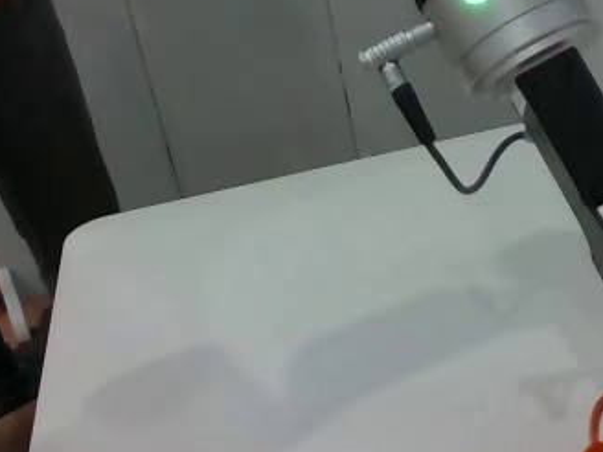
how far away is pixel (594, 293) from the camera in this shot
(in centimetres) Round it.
About 56 centimetres
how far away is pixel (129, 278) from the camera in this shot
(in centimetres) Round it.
About 66 centimetres
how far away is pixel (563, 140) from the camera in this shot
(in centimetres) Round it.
About 38 centimetres
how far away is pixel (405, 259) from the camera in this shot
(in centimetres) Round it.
About 62 centimetres
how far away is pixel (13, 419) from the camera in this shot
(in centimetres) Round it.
About 192 centimetres
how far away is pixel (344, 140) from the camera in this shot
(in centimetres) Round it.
About 226 centimetres
